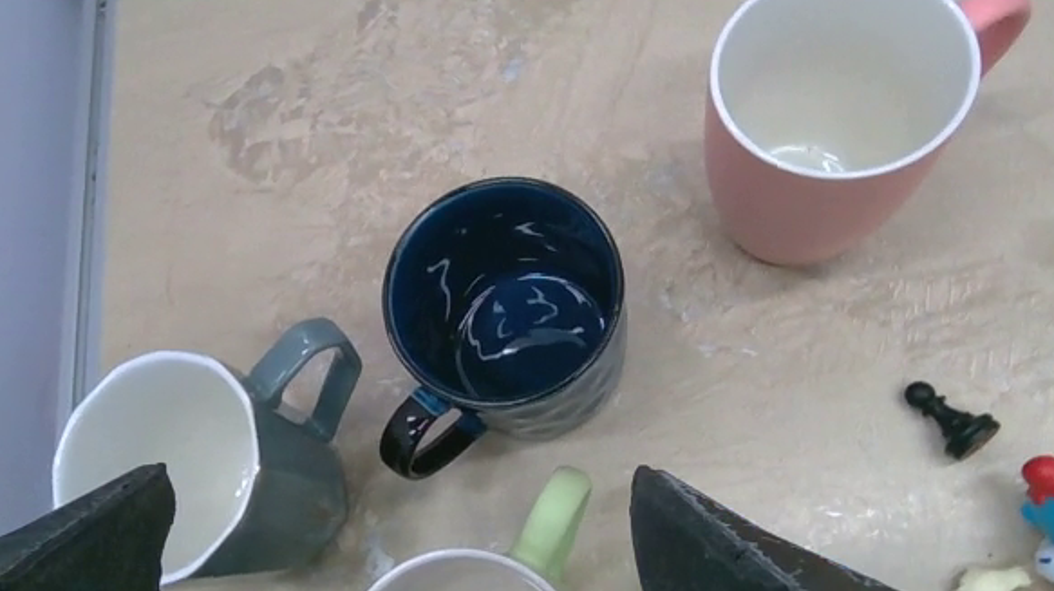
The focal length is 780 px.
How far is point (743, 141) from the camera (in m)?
0.254
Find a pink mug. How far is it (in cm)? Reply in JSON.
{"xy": [839, 105], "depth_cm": 32.0}
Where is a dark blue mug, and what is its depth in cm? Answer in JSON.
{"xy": [505, 304], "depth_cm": 36.3}
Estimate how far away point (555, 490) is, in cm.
25.9
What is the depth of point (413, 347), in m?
0.295
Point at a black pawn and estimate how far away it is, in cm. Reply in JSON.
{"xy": [951, 420], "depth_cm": 29.7}
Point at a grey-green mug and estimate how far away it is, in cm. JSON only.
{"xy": [196, 458], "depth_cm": 27.6}
